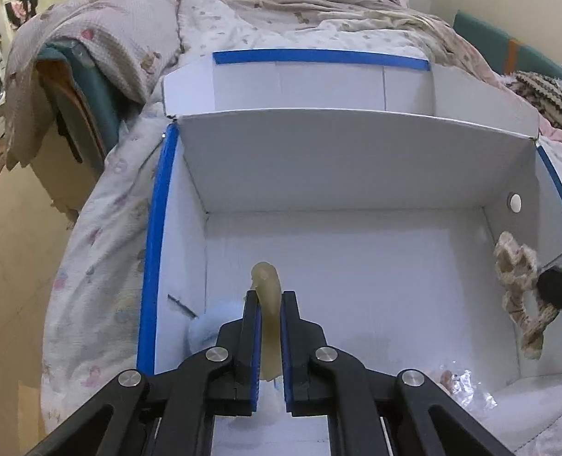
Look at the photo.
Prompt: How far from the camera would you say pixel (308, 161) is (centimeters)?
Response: 22

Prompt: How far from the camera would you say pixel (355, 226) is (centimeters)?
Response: 28

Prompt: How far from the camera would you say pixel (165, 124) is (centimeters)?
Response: 42

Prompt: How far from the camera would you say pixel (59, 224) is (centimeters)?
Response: 90

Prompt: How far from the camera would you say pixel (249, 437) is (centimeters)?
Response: 18

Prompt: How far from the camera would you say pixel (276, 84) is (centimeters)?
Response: 36

